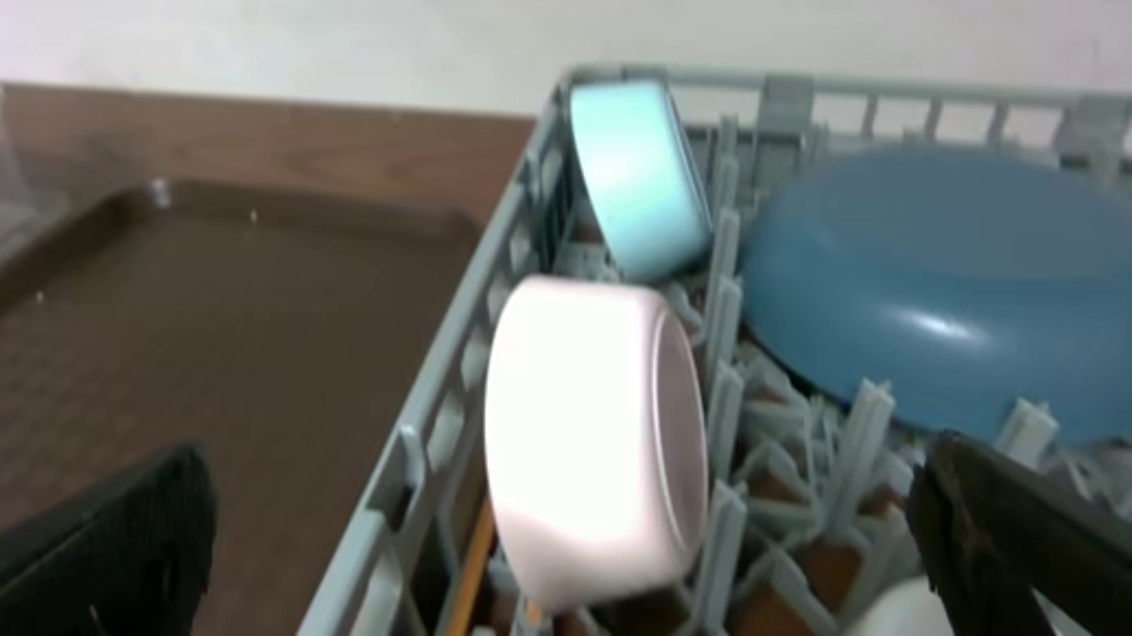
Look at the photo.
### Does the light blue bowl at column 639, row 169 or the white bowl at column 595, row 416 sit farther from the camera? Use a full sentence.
Between the light blue bowl at column 639, row 169 and the white bowl at column 595, row 416, the more distant from the lens is the light blue bowl.

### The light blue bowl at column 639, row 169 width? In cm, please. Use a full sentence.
The width across the light blue bowl at column 639, row 169 works out to 5.3 centimetres.

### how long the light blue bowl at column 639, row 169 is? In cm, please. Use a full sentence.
The longest visible dimension of the light blue bowl at column 639, row 169 is 10.1 centimetres.

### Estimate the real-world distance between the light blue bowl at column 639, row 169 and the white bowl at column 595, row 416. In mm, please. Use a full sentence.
The actual distance between the light blue bowl at column 639, row 169 and the white bowl at column 595, row 416 is close to 165 millimetres.

